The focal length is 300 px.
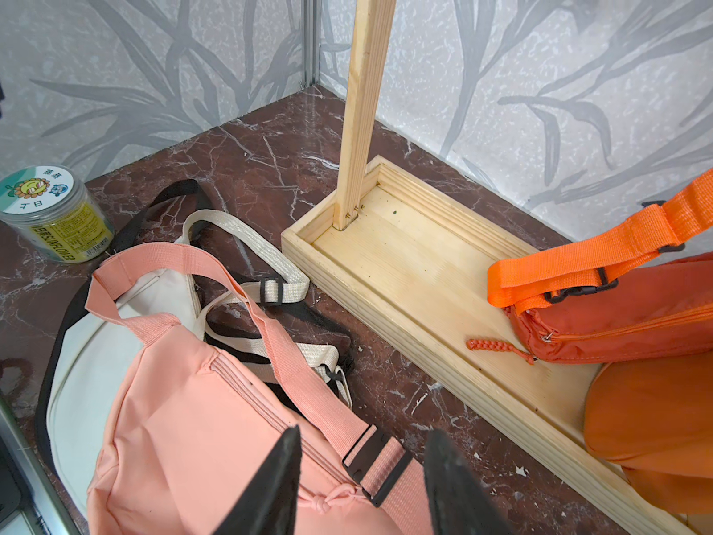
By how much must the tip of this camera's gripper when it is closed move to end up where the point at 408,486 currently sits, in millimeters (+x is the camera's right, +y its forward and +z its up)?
(35, 116, -93)

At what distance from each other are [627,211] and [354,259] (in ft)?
1.546

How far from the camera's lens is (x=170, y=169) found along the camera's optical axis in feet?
1.683

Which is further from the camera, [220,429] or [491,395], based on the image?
[491,395]

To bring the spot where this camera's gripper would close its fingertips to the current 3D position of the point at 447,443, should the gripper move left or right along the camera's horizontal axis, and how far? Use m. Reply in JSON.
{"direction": "right", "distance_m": 0.023}

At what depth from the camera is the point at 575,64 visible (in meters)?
0.448

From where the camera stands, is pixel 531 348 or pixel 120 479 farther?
pixel 531 348

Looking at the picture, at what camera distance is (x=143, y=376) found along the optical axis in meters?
0.246

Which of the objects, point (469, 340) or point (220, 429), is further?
point (469, 340)

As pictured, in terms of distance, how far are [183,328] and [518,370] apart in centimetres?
39.4

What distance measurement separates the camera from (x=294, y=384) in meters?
0.309

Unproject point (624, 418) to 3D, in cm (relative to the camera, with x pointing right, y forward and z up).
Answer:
(27.8, 30.6, -14.6)

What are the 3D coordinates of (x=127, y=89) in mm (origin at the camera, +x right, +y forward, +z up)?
(-381, 507, 276)

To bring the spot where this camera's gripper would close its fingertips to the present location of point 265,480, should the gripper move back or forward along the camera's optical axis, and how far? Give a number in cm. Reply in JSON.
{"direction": "back", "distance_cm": 2.4}

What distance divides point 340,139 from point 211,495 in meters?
0.571

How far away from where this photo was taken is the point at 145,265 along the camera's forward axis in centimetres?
34.2

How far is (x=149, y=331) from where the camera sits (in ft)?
0.828

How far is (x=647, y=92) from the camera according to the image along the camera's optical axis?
1.365ft

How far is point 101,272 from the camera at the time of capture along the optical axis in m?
0.300

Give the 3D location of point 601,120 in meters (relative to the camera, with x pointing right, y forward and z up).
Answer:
(0.383, 0.463, 0.213)

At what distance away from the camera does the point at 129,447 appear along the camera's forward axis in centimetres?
24.1

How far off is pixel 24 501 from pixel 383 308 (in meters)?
0.370

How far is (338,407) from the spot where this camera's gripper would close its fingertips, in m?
0.212

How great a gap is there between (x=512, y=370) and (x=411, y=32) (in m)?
0.582

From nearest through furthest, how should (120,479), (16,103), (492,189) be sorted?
(120,479)
(16,103)
(492,189)

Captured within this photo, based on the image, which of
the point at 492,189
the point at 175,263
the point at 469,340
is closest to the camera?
the point at 175,263

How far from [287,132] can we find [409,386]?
19.85 inches
